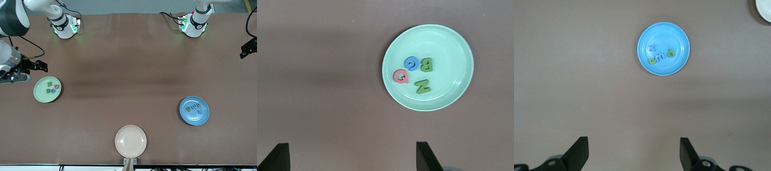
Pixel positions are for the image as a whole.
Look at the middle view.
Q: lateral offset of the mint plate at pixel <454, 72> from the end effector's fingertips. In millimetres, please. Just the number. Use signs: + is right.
213

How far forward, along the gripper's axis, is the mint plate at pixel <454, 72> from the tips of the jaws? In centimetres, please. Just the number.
32.4

